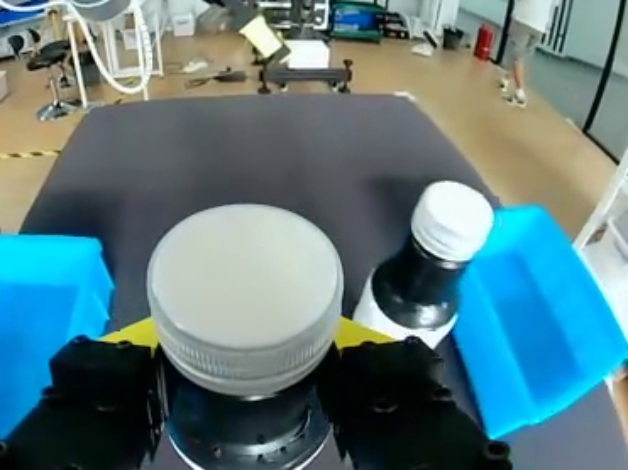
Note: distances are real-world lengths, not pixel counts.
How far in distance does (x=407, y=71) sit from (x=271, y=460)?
344.7 centimetres

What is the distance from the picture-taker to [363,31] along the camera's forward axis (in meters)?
3.56

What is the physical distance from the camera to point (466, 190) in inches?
6.93

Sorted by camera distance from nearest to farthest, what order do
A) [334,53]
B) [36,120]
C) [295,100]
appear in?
[295,100] → [36,120] → [334,53]

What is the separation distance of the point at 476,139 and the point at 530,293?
223.0 cm

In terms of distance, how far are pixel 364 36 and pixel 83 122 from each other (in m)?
3.79

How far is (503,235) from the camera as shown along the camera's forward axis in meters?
0.40

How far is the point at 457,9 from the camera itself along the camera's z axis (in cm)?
403.3

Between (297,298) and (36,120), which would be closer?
(297,298)

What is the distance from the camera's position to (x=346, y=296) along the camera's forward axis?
36.6cm

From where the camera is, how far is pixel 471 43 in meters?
3.95

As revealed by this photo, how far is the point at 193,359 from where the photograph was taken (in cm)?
7.1

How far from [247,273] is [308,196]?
0.39 m

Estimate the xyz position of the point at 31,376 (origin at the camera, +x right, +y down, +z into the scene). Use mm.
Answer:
(-246, 143, 233)

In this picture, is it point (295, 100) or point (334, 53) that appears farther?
point (334, 53)

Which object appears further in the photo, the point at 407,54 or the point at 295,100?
the point at 407,54

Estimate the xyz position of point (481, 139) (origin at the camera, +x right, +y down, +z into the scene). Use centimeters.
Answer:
(121.6, -63.3, 229.7)

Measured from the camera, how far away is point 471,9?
377.8 centimetres

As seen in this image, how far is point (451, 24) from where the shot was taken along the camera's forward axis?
417.3cm

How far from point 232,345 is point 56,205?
18.08 inches

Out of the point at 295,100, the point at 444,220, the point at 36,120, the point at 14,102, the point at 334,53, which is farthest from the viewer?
the point at 334,53

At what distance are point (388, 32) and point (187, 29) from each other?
2397 mm

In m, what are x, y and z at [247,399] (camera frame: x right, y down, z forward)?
(-0.015, 0.041, 0.080)
